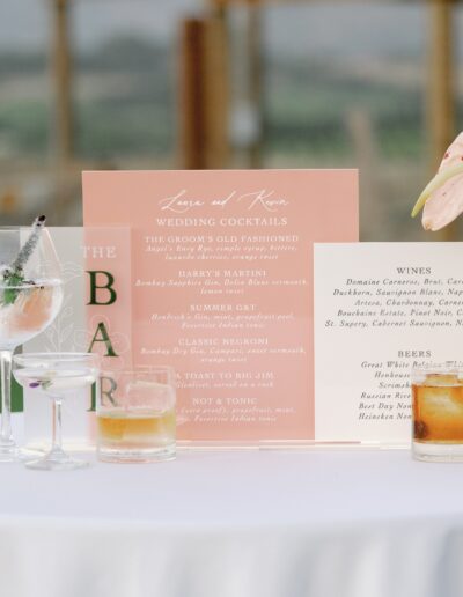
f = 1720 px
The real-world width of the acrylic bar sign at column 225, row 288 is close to 0.3 m.
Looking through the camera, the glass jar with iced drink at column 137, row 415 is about 1.9 m away.
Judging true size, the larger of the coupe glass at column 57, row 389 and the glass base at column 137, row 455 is the coupe glass.
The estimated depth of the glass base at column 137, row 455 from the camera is 1.9 m.
